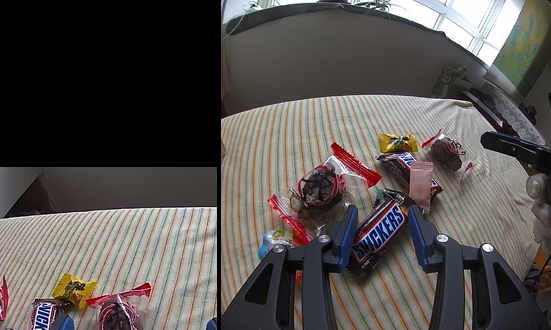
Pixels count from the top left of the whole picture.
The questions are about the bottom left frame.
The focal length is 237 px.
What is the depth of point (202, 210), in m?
0.260
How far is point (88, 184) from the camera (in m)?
0.785
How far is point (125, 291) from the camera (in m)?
0.213
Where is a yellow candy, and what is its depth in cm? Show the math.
Position in the image: (75, 289)
Edges: (68, 302), (79, 278)
Apparent size = sqrt((79 - 68)^2 + (302 - 278)^2) = 26 px
Physical size: about 2.5 cm
Depth = focal length * physical size / apparent size = 237 * 2.5 / 26 = 22.8 cm
